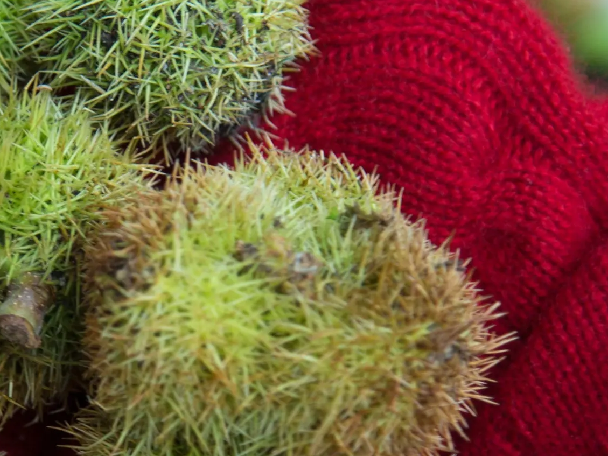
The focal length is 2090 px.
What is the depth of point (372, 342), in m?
0.370
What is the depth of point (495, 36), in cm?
43.5
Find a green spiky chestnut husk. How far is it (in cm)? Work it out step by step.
Pixel: (284, 321)
Edges: (90, 274), (484, 369)
Size in the image = √((484 − 90)² + (369 − 274)²) = 405 px
Actual size ≈ 7.2 cm
Depth = focal length × actual size / size in the image = 2090 × 7.2 / 405 = 37.2 cm
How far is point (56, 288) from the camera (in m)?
0.402
